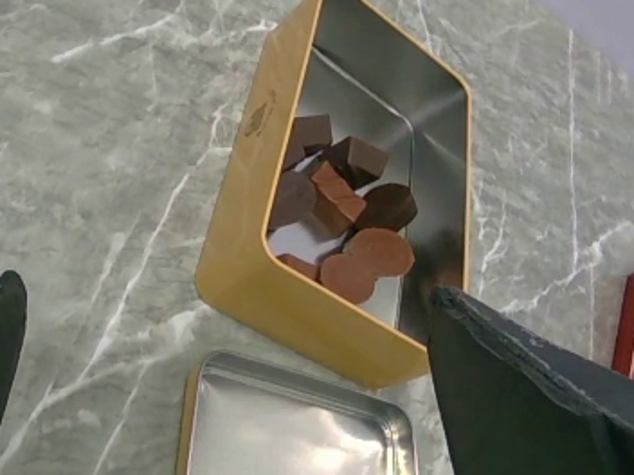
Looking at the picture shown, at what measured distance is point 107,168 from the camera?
29.7 cm

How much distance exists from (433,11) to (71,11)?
0.32 metres

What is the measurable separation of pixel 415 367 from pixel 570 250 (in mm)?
258

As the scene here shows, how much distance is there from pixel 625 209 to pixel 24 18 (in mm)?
516

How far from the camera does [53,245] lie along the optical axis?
0.27 meters

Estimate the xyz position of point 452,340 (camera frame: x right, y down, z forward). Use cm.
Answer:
(2.5, 1.9, 13.4)

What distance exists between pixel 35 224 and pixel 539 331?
325mm

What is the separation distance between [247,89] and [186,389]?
6.70 inches

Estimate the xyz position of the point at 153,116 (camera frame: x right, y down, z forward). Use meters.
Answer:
(-0.077, -0.057, 0.325)

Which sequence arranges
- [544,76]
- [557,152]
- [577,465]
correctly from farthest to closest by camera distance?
1. [544,76]
2. [557,152]
3. [577,465]

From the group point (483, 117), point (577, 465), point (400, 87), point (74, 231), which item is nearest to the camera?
point (577, 465)

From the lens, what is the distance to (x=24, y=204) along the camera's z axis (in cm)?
26.6

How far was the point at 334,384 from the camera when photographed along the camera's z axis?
330 millimetres

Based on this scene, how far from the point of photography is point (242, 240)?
28.4cm

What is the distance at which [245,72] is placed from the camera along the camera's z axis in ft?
1.25

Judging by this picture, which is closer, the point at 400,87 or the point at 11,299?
the point at 11,299

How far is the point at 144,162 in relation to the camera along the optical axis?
31.2cm

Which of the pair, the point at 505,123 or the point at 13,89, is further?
the point at 505,123

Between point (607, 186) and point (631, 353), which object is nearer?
point (631, 353)

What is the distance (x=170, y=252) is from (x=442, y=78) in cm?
21.0

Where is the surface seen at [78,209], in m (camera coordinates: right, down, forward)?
(-0.098, -0.011, 0.280)

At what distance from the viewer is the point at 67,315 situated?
26.0 centimetres

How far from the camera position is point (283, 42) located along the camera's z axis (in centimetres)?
36.9
